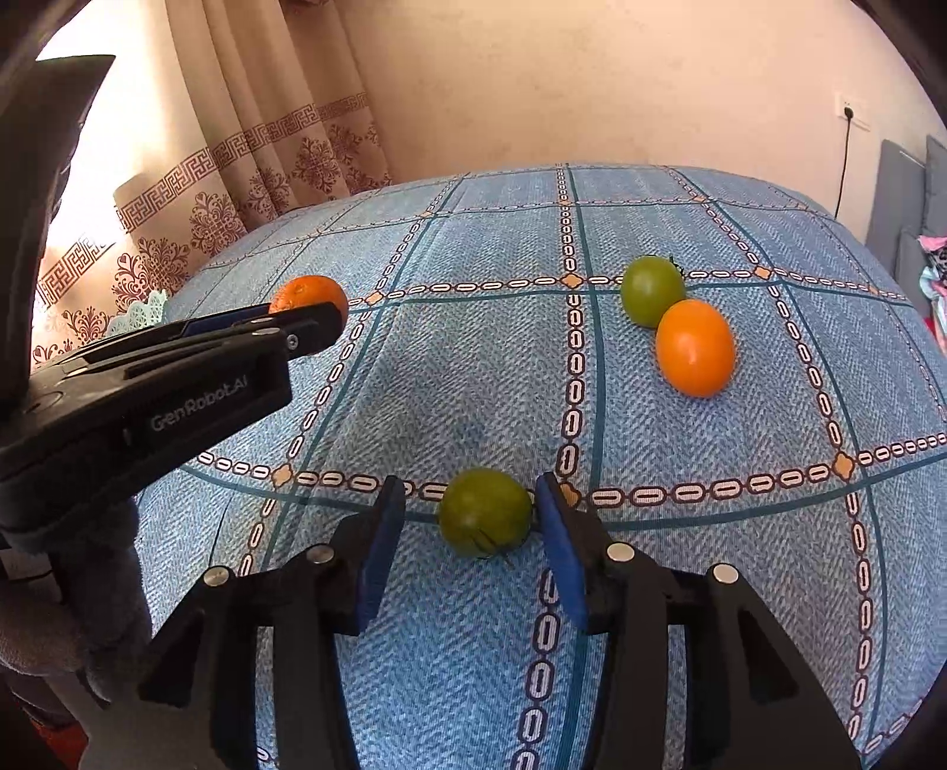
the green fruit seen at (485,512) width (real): 1.2 inches
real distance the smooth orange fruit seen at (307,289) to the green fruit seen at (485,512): 4.7 inches
